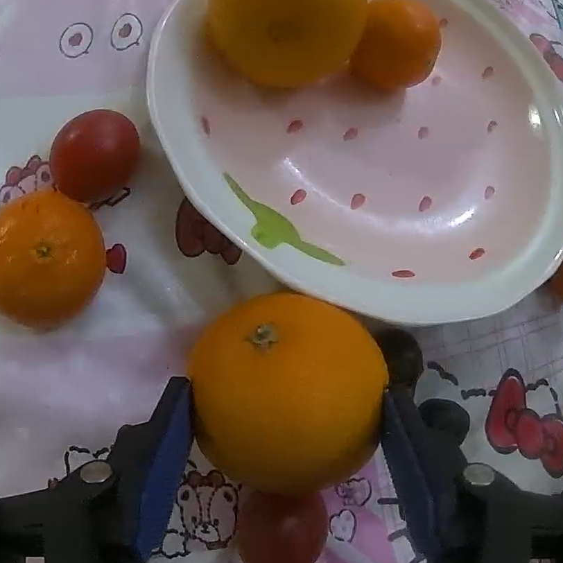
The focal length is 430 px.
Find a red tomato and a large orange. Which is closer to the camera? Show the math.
Red tomato: pixel (96, 150), depth ≈ 12.4 cm
Large orange: pixel (289, 378), depth ≈ 10.2 cm
Comparison: 10.2 < 12.4
Answer: large orange
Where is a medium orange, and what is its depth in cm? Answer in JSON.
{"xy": [42, 253], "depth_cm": 10.8}
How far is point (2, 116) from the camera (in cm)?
12.8
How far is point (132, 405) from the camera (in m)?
0.133
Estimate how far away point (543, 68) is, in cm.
17.6
